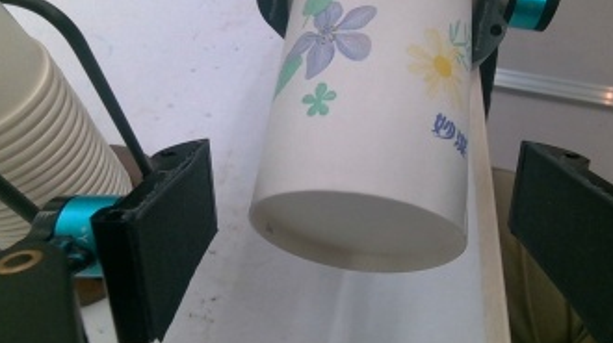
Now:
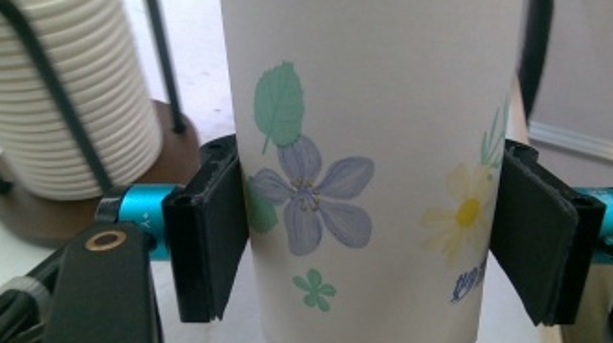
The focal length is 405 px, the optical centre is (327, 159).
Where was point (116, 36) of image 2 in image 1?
[67, 124]
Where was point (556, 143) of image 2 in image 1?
[540, 91]
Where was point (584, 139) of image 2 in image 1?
[568, 84]
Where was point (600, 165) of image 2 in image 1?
[586, 109]
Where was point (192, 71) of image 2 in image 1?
[157, 103]
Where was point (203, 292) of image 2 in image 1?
on the gripper
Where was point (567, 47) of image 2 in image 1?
out of view
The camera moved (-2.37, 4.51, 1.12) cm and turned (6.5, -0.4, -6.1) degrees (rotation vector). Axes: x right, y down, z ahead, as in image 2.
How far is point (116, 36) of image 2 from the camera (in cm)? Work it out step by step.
In image 1: (67, 124)
Lens distortion: small
With the camera's turn undone = (67, 124) rotated by (-6.5, 0.4, 6.1) degrees = (75, 143)
Shift in y = 143 - 36 = 107 px
Pixels from centre = 143 - 159 = -16 px
Depth = (focal length · move down - pixels from centre · move ahead) / shift = (405 · 4.51 - (-16) · 1.12) / 107 = (1826.55 - (-17.92)) / 107 = 1844.47 / 107 = 17.2 cm
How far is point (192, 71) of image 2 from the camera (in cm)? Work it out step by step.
In image 1: (157, 103)
Lens distortion: small
With the camera's turn undone = (157, 103) rotated by (-6.5, 0.4, 6.1) degrees = (167, 132)
Shift in y = 132 - 71 = 61 px
Pixels from centre = 132 - 159 = -27 px
Depth = (focal length · move down - pixels from centre · move ahead) / shift = (405 · 4.51 - (-27) · 1.12) / 61 = (1826.55 - (-30.24)) / 61 = 1856.79 / 61 = 30.4 cm
